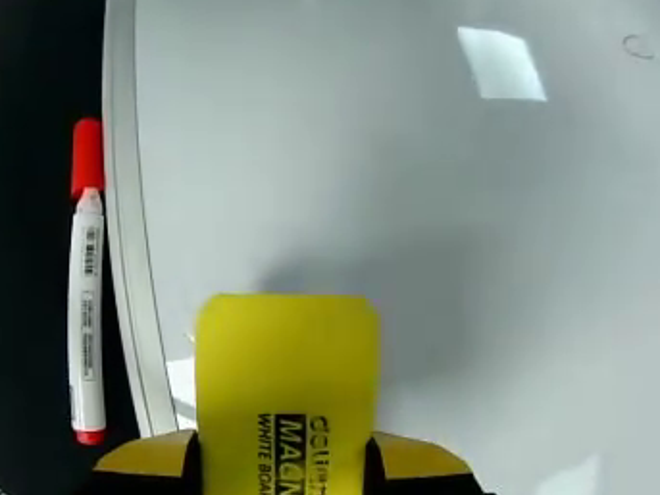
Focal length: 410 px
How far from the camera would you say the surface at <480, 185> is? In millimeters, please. About 188 mm.
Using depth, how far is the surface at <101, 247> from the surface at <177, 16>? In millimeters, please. I get 129 mm.
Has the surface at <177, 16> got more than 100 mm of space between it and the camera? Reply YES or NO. YES
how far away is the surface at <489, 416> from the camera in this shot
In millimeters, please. It's 173 mm away.
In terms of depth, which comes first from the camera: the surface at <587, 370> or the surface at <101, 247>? Going with the surface at <101, 247>.
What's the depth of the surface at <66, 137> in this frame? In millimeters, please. That's 165 mm.
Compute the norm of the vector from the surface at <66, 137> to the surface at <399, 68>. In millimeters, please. It comes to 171 mm.
